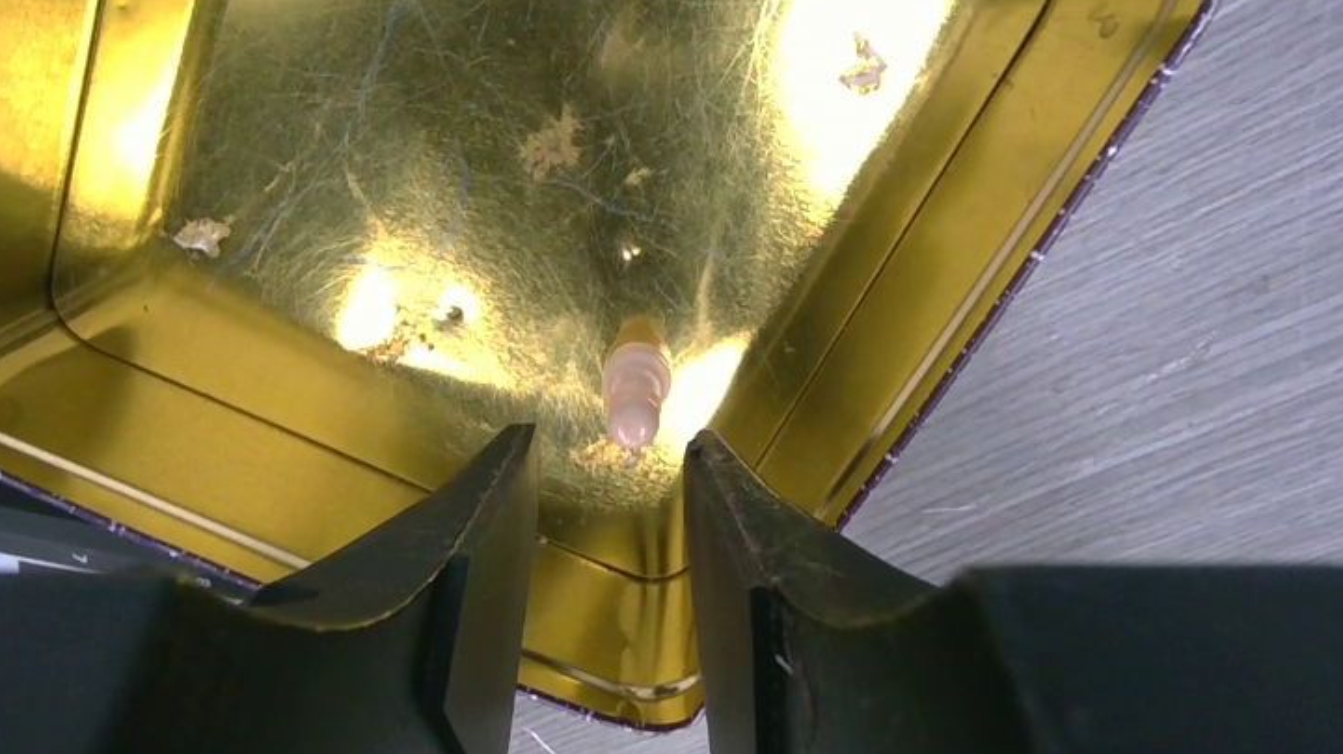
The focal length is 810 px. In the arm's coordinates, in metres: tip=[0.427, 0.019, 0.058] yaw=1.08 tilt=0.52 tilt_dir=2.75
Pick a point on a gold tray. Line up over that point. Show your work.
Gold tray: at (321, 144)
Where the gripper would land: (612, 402)
Offset right in the picture: about -0.062 m
Offset up in the picture: about 0.051 m
Picture right, in the arm's axes = (cos(yaw), sin(yaw)) = (cos(1.08), sin(1.08)) = (0.471, 0.882)
Picture up, in the arm's axes = (-sin(yaw), cos(yaw)) = (-0.882, 0.471)
Move = offset right * picture right + offset up * picture up = -0.062 * (0.471, 0.882) + 0.051 * (-0.882, 0.471) = (-0.074, -0.031) m
Target = tip + move = (0.427, 0.019) + (-0.074, -0.031) = (0.353, -0.012) m
Length of the move = sqrt((-0.074)^2 + (-0.031)^2) = 0.080 m
Lined up before moving (within 0.02 m)? 0.080 >= 0.02, so no
